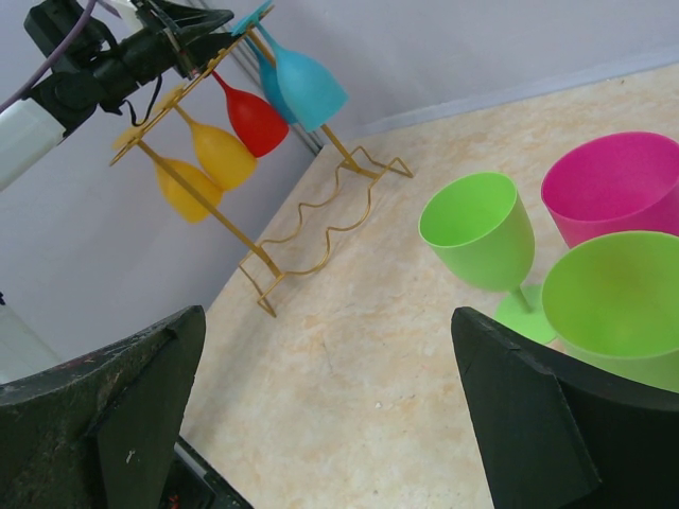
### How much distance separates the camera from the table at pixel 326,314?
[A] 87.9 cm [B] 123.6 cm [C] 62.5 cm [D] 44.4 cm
C

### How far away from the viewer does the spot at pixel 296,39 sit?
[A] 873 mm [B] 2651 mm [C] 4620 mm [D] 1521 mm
A

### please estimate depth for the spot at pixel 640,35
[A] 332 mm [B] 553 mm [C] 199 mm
B

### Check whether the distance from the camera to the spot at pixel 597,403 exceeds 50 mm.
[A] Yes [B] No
A

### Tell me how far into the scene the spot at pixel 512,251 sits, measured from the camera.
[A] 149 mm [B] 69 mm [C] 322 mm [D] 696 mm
C

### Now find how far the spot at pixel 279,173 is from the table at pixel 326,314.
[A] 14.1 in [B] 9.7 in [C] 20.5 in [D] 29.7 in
C

